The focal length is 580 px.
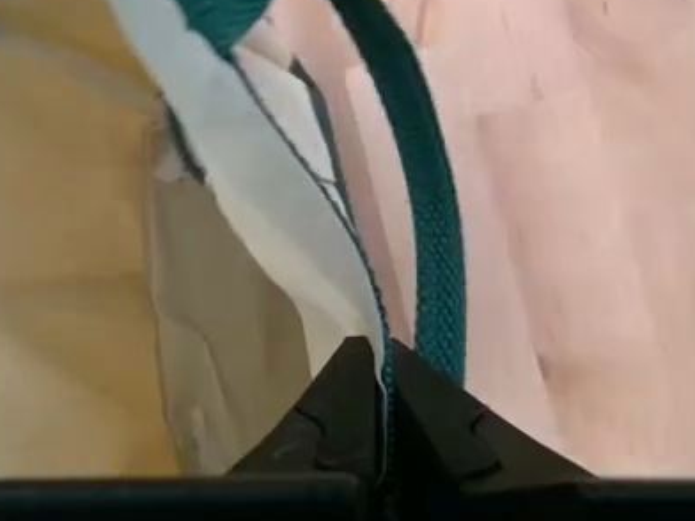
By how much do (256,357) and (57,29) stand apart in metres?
0.157

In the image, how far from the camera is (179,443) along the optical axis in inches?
9.13

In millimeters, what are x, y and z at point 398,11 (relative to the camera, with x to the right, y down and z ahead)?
(21, -105, 245)

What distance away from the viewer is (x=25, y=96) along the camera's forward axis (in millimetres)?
234

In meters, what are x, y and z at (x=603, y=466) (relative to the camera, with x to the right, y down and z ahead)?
(0.101, 0.082, 0.229)

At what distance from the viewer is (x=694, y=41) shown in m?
0.238

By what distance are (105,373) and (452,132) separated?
0.177m

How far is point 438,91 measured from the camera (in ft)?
0.794

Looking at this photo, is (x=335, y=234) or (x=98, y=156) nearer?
(x=335, y=234)

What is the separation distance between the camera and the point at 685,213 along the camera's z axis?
234 millimetres

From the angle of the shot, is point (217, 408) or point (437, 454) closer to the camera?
point (437, 454)

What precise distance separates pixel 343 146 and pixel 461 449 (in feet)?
0.625

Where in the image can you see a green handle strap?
[433, 247]

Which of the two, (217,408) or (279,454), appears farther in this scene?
(217,408)

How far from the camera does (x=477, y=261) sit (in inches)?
9.33

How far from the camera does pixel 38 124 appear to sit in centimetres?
23.5

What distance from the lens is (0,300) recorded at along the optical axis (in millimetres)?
238

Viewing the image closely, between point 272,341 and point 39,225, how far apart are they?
4.36 inches
